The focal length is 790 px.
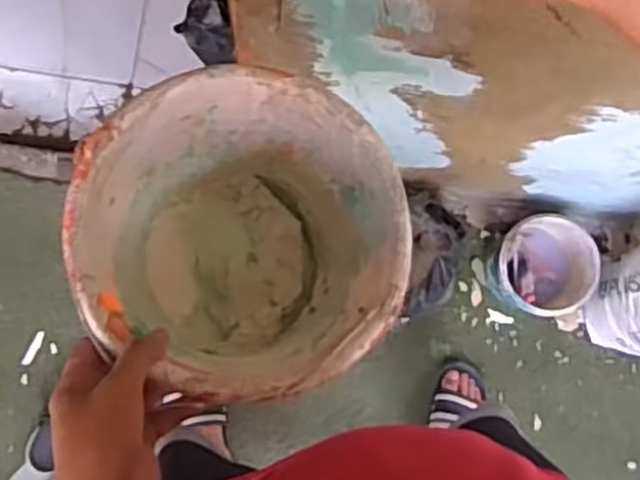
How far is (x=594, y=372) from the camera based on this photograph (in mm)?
1472

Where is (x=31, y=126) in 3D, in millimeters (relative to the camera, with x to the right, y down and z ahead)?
(-568, -224, 1549)

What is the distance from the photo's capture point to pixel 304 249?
2.300ft

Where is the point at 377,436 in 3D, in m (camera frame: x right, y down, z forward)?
(0.037, 0.127, 0.508)

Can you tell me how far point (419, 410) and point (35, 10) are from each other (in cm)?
106.5

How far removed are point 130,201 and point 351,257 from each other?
185mm

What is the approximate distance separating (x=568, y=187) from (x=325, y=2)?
794mm

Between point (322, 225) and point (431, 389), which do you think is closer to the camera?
point (322, 225)

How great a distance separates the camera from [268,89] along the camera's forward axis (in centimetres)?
60.3

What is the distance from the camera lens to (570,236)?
133.8 cm

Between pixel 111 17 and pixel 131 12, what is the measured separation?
1.57 inches

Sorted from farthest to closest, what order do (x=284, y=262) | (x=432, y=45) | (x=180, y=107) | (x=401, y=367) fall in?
(x=401, y=367) > (x=432, y=45) > (x=284, y=262) > (x=180, y=107)

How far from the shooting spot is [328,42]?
2.584 feet

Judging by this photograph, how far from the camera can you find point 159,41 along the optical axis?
155.5 centimetres

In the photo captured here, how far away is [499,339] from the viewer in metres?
1.464

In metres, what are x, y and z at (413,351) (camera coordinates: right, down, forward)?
(0.172, 0.204, 1.438)

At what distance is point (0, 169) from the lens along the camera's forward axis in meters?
1.433

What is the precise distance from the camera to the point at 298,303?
681 mm

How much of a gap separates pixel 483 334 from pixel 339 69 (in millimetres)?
748

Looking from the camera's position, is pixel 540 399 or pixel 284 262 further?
pixel 540 399

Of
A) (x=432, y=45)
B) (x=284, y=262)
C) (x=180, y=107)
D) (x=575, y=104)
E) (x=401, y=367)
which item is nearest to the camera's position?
(x=180, y=107)

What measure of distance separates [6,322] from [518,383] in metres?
0.947

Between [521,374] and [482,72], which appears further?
[521,374]
